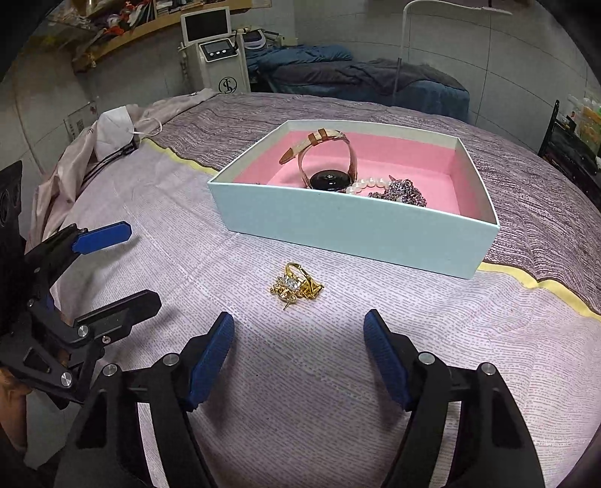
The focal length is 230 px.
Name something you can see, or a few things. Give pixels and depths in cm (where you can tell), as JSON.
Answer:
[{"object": "pearl strand", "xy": [366, 184]}, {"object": "box", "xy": [357, 229], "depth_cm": 13.6}, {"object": "watch", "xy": [327, 165]}]

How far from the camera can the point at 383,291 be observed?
13.3cm

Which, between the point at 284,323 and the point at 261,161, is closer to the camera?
the point at 284,323

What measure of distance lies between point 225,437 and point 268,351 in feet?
0.18

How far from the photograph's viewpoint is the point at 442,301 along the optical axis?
120 millimetres

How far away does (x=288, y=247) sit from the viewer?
169 millimetres

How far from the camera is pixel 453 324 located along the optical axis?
10.7 centimetres

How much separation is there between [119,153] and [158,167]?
22.3cm

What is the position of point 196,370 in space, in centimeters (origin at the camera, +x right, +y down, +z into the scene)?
(-3.7, 4.2, 6.9)

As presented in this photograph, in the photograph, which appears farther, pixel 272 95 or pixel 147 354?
pixel 272 95

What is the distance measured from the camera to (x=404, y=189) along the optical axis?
0.607ft

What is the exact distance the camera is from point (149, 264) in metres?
0.17

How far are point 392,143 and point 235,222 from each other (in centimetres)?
18.2

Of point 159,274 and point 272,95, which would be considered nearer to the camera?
point 159,274

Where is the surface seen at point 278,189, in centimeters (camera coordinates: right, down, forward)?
(-1.3, -3.9, 13.6)

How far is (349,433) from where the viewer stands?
3.17 inches

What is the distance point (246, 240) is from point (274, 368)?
4.04 inches

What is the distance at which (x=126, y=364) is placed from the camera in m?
0.11
